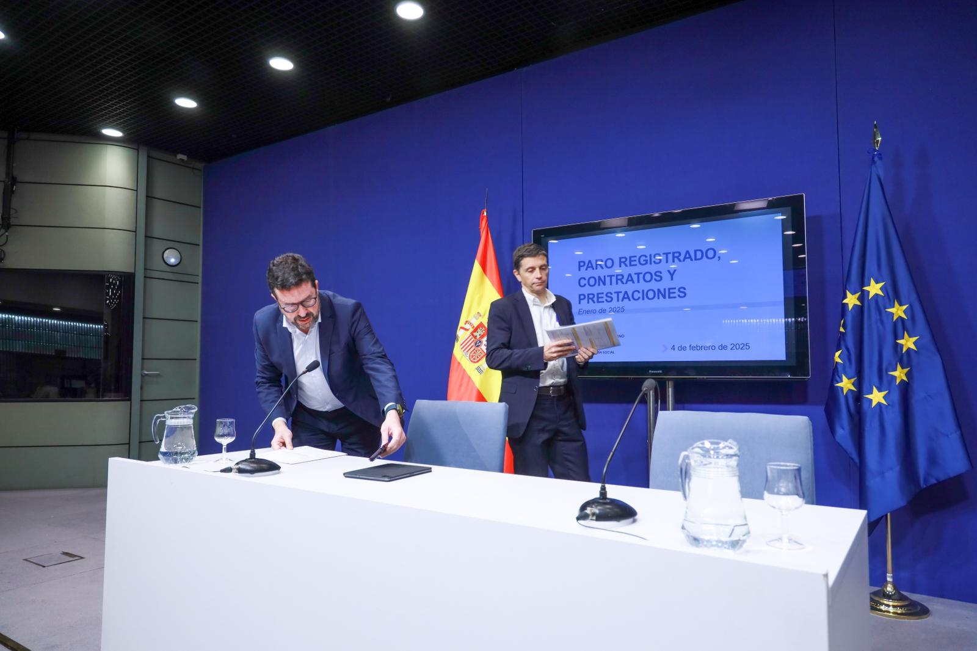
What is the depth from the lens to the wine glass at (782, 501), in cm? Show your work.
Edges: (784, 462), (784, 549)
Actual size across the line of sight ≈ 15.1 cm
Size in the image = 549 - 462 = 87 px
Focal length ≈ 630 px
Depth = focal length · actual size / size in the image = 630 · 15.1 / 87 = 109.3 cm
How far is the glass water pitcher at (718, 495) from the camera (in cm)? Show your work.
Edges: (711, 439), (716, 548)
Actual size across the line of sight ≈ 18.1 cm
Size in the image = √((716 - 711)² + (548 - 439)²) = 109 px
Depth = focal length · actual size / size in the image = 630 · 18.1 / 109 = 104.6 cm
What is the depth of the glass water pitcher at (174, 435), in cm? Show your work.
Edges: (180, 405), (180, 465)
Actual size across the line of sight ≈ 19.2 cm
Size in the image = 465 - 405 = 60 px
Depth = focal length · actual size / size in the image = 630 · 19.2 / 60 = 201.6 cm
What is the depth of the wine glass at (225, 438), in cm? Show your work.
Edges: (225, 418), (225, 463)
Actual size across the line of sight ≈ 14.8 cm
Size in the image = 463 - 418 = 45 px
Depth = focal length · actual size / size in the image = 630 · 14.8 / 45 = 207.2 cm
